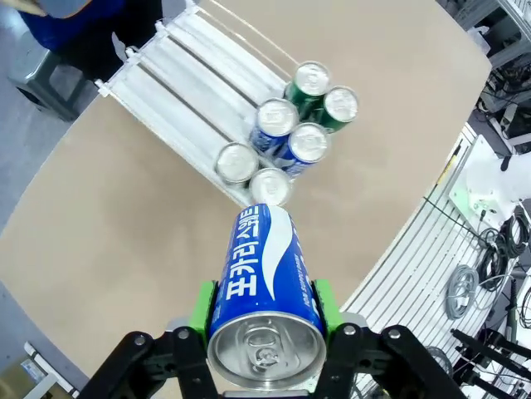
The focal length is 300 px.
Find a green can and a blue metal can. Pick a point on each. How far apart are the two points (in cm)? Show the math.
Green can: at (307, 89), depth: about 37.1 cm
Blue metal can: at (266, 344), depth: about 10.6 cm
Difference in the image plane: about 20.9 cm
Depth difference = 37.1 - 10.6 = 26.5 cm
Distance = sqrt(difference in the image plane^2 + depth difference^2) = sqrt(20.9^2 + 26.5^2) = 33.7 cm
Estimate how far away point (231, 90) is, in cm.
49.4
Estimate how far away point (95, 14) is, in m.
0.49
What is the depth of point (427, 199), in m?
0.67
